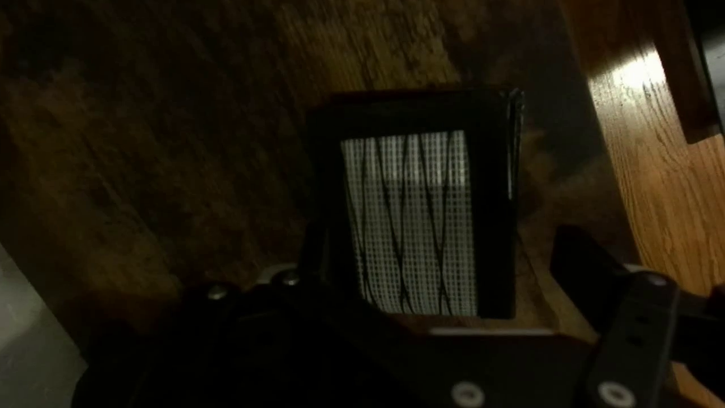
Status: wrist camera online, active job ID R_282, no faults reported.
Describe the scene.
A black rectangular object with a pale, grid-patterned panel crossed by thin dark lines lies on a dark, mottled brown surface. Black gripper parts with visible screws fill the bottom of the dim view. Lighter wood shows at the right edge.

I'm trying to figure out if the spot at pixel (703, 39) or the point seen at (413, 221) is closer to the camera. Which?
Of the point seen at (413, 221) and the spot at pixel (703, 39), the one nearer the lens is the point seen at (413, 221).

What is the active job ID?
The active job ID is R_282.

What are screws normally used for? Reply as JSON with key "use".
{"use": "fastening parts together"}

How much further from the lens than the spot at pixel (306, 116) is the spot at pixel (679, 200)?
The spot at pixel (679, 200) sits deeper in the scene than the spot at pixel (306, 116), by 740 millimetres.

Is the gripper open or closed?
It looks open.

